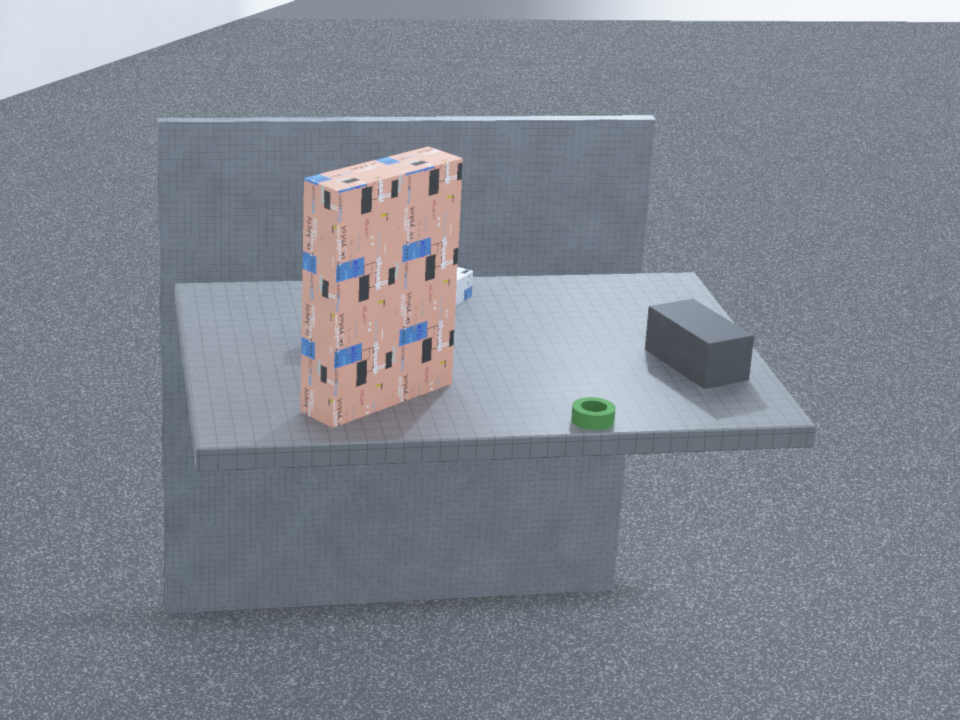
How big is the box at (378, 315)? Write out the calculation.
True span ≈ 29.9 cm
Edge pixels: (376, 411), (383, 158)
Span in pixels = √((383 − 376)² + (411 − 158)²) = 253 px
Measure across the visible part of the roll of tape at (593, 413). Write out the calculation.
True span ≈ 4.9 cm
Edge pixels: (572, 413), (614, 413)
Span in pixels = 614 − 572 = 42 px
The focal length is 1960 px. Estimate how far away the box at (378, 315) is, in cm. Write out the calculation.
Distance = focal length × true span ÷ span in pixels = 1960 × 29.9 ÷ 253 = 231.6 cm
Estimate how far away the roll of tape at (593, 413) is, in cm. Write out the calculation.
Distance = focal length × true span ÷ span in pixels = 1960 × 4.9 ÷ 42 = 228.7 cm
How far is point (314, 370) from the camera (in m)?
2.27
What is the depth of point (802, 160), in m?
5.66
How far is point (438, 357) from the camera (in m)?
2.37
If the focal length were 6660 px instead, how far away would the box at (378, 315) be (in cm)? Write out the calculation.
Distance = focal length × true span ÷ span in pixels = 6660 × 29.9 ÷ 253 = 787.1 cm
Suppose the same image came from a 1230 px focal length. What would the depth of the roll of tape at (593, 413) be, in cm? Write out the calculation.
Distance = focal length × true span ÷ span in pixels = 1230 × 4.9 ÷ 42 = 143.5 cm
